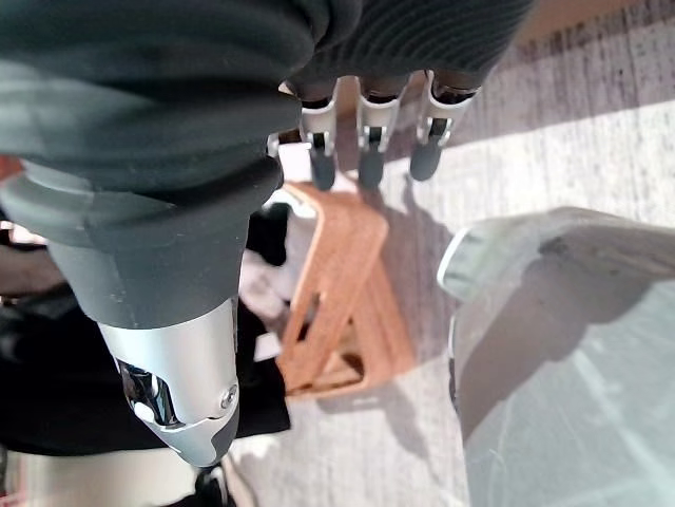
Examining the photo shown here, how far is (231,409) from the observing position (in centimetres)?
8.9

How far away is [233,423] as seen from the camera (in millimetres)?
93

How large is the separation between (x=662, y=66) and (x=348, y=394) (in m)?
0.62

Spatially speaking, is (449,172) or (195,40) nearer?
(195,40)

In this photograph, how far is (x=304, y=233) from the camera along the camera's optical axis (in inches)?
17.34

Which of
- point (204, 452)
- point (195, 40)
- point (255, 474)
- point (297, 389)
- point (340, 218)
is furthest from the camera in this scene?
point (255, 474)

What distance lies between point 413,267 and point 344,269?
186 millimetres

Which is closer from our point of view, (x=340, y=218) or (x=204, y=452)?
(x=204, y=452)

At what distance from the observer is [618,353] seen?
0.12 meters

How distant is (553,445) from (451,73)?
0.13 metres

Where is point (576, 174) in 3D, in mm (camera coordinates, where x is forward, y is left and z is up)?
(400, -303, 109)

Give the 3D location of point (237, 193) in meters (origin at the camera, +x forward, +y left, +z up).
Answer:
(0.059, 0.015, 0.013)

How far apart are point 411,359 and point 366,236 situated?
0.806ft

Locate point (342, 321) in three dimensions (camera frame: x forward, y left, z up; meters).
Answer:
(0.454, -0.029, -0.074)

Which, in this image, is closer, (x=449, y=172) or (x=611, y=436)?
(x=611, y=436)

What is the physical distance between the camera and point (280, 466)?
77.8 centimetres

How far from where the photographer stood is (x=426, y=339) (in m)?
0.53

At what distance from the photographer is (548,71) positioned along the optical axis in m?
0.42

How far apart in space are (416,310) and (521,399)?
0.42 meters

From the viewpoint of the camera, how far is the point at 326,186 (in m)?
0.17

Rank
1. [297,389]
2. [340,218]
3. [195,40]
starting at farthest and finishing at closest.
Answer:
1. [297,389]
2. [340,218]
3. [195,40]

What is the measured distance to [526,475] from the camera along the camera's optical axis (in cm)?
11.8

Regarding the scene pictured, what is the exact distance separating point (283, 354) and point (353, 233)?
16.3cm
